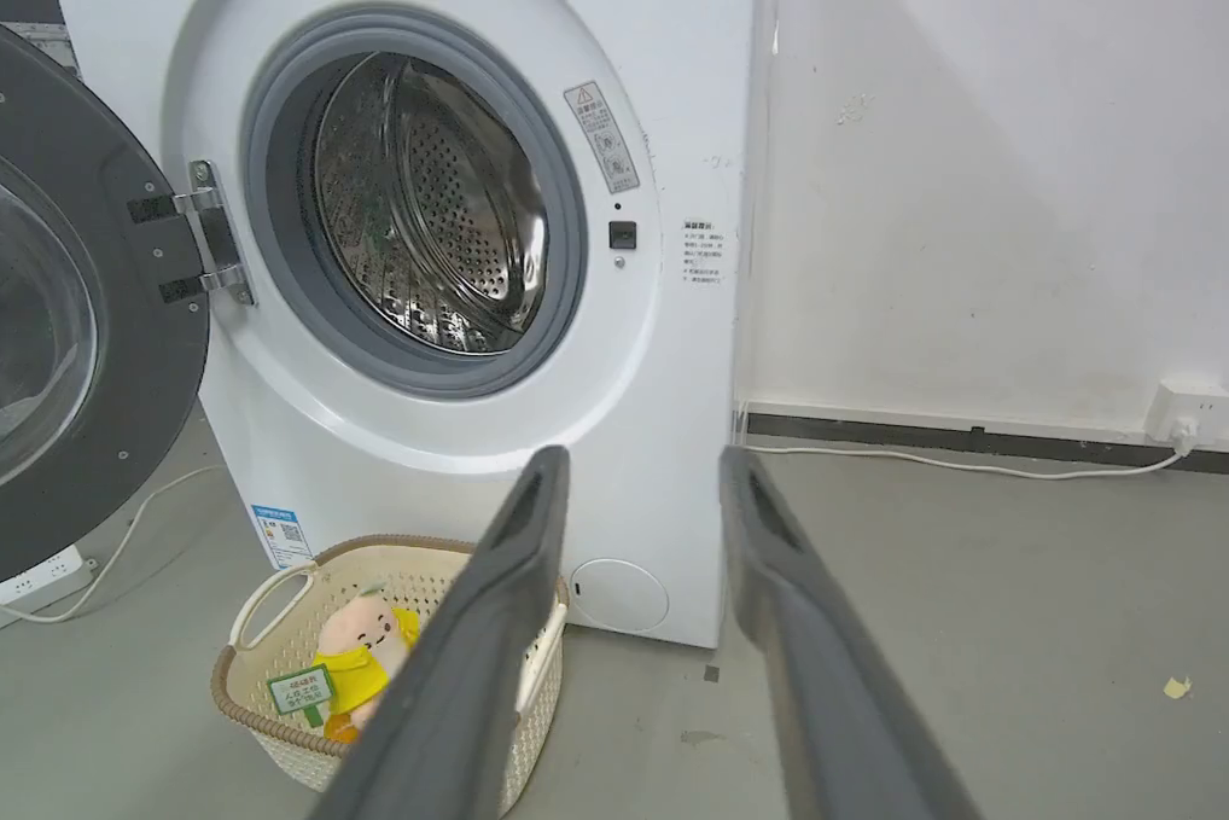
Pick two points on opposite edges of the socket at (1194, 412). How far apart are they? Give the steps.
Real span ≈ 10.8 cm
Endpoints: (1151, 406), (1227, 417)
Apparent span = √((1227 - 1151)² + (417 - 406)²) = 77 px
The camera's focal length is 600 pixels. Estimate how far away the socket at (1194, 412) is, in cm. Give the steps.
Depth = focal length × real span / apparent span = 600 × 10.8 / 77 = 84.2 cm
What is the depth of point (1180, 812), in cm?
51.4
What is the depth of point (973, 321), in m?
0.931
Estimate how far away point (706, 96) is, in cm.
40.1
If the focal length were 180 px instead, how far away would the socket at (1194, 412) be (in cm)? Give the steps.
Depth = focal length × real span / apparent span = 180 × 10.8 / 77 = 25.2 cm
